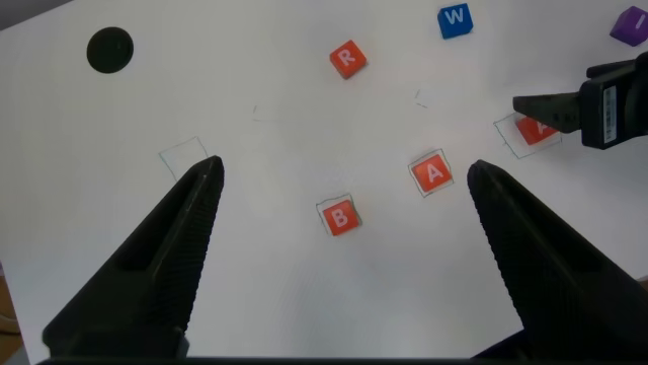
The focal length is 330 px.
Query: How far is the surface at (626, 234) from me, looking through this camera? Tell me briefly.
Result: 13.3 inches from the camera.
Query: please estimate depth for the surface at (306, 51)
Answer in a sentence.
Result: It's about 14.9 inches away.
Query: Checking: how far is the surface at (490, 54) from my camera right now? Tell me briefly.
Result: 14.5 inches.
Query: Estimate how far the surface at (134, 40) lies from the surface at (47, 70) in the physical scene. Answer in a sentence.
Result: That's roughly 4.5 inches.
Query: How far are the surface at (87, 60) and the surface at (306, 51) from each other? Tell me briefly.
Result: roughly 10.5 inches
